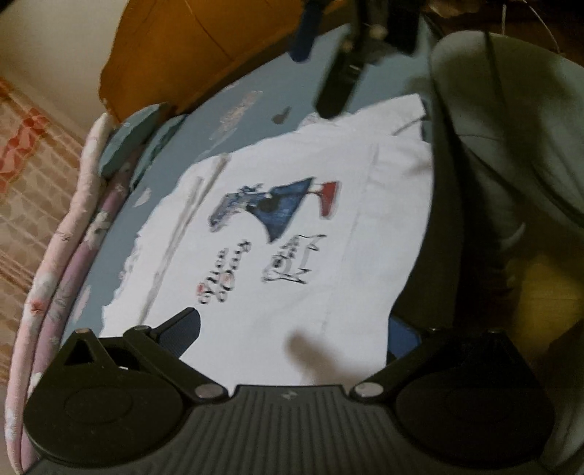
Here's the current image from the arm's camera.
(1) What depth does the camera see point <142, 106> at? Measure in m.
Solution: about 1.16 m
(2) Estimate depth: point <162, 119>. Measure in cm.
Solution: about 107 cm
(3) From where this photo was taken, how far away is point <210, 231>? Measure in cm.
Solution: about 32 cm
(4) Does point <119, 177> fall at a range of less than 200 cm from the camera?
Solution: yes
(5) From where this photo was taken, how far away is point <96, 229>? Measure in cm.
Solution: about 88 cm
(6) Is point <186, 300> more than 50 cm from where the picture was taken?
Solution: no
